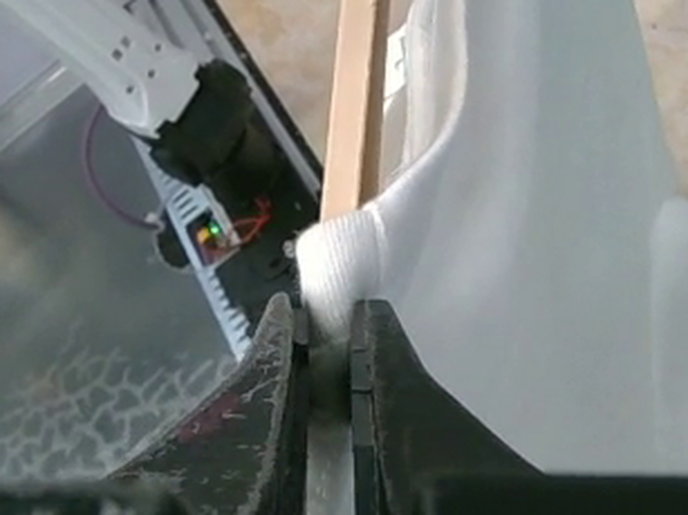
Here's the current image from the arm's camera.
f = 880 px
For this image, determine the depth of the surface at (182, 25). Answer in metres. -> Close to 0.882 m.
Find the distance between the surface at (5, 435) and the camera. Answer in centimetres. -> Approximately 77.3 cm.
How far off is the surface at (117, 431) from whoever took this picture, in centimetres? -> Roughly 72.1 cm.
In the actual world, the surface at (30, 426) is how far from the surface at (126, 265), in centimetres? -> Looks like 15.7 cm.
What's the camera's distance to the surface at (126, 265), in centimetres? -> Maybe 78.7 cm.
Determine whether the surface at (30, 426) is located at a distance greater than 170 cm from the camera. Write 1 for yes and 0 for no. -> 0
